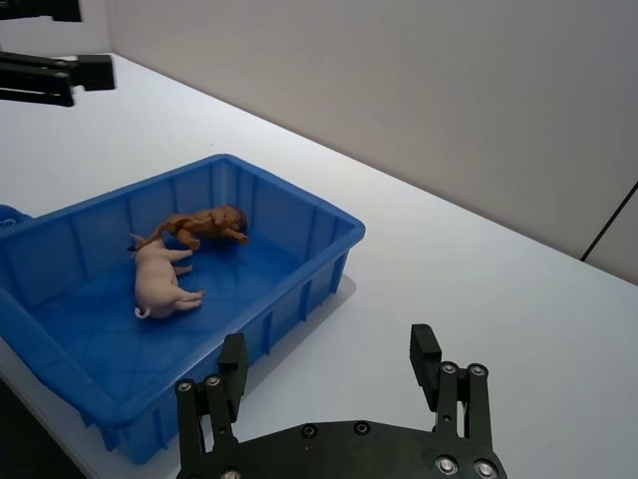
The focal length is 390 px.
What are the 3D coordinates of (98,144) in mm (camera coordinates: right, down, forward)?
(-298, -131, 532)

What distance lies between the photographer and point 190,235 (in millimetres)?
368

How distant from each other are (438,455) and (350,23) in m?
0.568

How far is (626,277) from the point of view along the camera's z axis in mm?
478

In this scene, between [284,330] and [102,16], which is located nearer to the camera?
[284,330]

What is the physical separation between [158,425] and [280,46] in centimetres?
57.5

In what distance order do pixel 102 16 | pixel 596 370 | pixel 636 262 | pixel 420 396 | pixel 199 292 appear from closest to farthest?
pixel 420 396 → pixel 199 292 → pixel 596 370 → pixel 636 262 → pixel 102 16

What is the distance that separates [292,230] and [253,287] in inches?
2.78

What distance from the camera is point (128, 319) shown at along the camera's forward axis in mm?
311

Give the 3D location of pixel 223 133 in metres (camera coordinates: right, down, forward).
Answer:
(-0.147, -0.169, 0.620)

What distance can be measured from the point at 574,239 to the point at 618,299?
0.294 ft

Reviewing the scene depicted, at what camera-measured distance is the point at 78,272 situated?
321 mm

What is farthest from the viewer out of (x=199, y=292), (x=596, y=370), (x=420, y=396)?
(x=596, y=370)

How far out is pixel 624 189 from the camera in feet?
1.454

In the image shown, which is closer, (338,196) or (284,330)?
(284,330)

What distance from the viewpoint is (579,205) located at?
47.6cm

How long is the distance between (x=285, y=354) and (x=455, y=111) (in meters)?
0.390

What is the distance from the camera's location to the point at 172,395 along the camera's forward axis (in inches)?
8.15

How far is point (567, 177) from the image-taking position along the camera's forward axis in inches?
18.53

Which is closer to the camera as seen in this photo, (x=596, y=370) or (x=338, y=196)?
(x=596, y=370)

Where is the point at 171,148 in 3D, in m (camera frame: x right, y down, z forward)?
(-0.205, -0.130, 0.555)

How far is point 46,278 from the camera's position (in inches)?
11.82

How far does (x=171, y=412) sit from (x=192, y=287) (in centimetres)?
13.7
